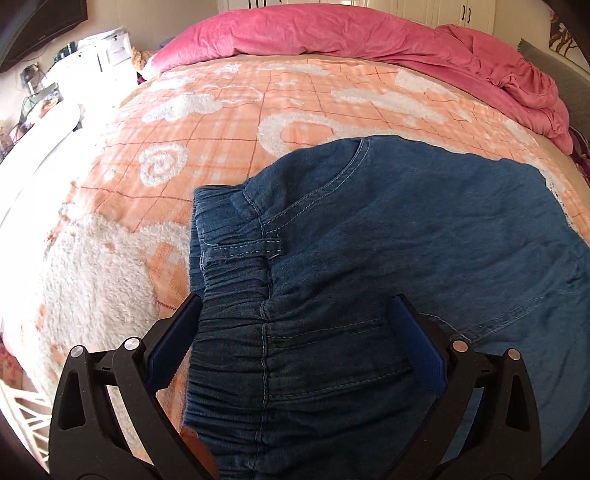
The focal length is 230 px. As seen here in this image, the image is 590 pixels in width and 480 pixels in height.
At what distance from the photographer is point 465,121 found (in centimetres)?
25.5

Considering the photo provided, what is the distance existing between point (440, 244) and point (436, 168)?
0.076 meters

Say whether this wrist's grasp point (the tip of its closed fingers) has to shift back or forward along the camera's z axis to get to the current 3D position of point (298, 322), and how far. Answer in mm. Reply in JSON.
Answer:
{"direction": "back", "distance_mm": 42}

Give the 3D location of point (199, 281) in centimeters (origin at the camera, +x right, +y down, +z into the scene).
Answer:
(-5.0, 2.5, 11.1)

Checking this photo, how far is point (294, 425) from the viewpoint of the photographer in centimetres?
6.7

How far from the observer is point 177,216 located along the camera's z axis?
0.493 feet

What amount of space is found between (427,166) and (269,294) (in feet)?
0.495

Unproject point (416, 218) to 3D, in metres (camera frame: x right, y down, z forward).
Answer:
(0.073, -0.010, 0.122)

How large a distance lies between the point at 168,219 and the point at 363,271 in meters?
0.135

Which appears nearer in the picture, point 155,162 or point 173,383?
point 173,383

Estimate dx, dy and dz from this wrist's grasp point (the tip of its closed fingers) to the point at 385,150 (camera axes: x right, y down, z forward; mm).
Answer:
(70, -100, 25)

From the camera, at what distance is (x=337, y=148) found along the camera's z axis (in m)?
0.152

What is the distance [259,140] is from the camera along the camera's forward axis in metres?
0.201

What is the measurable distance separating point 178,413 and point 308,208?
0.131 metres

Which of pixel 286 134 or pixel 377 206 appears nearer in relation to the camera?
pixel 377 206

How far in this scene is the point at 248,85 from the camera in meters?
0.306

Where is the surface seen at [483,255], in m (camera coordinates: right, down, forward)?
(0.126, 0.013, 0.112)

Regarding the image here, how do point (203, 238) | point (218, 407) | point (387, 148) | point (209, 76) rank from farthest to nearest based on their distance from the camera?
point (209, 76) > point (387, 148) > point (203, 238) > point (218, 407)

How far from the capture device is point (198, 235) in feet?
0.373

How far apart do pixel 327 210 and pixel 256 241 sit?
0.133ft

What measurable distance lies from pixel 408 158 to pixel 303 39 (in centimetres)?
60.6

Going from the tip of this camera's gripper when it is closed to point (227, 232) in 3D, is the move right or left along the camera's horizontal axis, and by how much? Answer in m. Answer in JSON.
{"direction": "left", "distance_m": 0.034}

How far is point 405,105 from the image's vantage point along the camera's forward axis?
0.269 meters

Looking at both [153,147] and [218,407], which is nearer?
[218,407]

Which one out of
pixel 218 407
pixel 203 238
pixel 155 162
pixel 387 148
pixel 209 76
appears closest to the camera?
pixel 218 407

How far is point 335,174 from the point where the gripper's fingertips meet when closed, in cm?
7.8

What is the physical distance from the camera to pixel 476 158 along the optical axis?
17.2cm
